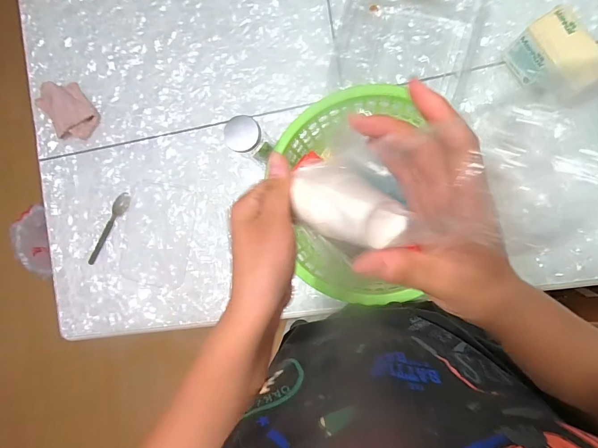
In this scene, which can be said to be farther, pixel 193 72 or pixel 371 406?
pixel 193 72

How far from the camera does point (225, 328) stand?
0.848ft

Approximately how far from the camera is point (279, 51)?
62.8 centimetres

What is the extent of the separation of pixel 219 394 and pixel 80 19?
0.825 m

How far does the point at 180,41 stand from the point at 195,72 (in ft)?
0.230

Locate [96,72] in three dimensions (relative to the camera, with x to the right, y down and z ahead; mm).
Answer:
(-428, -320, 698)

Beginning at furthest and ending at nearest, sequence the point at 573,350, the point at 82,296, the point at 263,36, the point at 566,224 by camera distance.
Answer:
the point at 82,296
the point at 263,36
the point at 566,224
the point at 573,350

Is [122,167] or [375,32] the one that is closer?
[375,32]

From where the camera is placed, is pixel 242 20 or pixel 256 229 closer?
pixel 256 229

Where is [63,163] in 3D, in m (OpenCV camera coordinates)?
(-0.500, -0.129, 0.700)

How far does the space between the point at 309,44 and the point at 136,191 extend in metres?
0.449

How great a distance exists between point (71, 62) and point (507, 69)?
86.1 centimetres

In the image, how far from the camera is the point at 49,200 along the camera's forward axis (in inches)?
27.72

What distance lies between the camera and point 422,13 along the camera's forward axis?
0.576m

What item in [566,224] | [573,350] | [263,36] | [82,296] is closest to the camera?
[573,350]

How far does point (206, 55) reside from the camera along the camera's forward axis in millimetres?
653

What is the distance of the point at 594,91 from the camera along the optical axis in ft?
1.715

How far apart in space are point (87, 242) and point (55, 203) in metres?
0.115

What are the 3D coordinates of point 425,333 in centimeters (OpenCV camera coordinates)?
(12.7, 11.1, 33.1)

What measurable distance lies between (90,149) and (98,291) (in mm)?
296

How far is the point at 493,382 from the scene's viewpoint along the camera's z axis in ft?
0.895

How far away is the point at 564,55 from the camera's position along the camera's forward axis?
1.567 feet

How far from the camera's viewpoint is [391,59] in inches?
23.29
